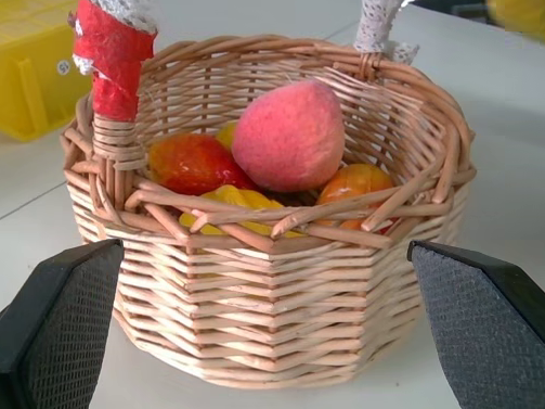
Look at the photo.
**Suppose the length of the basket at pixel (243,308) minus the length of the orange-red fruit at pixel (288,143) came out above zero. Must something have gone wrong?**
No

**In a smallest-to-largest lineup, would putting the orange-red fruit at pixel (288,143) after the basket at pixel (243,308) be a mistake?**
Yes

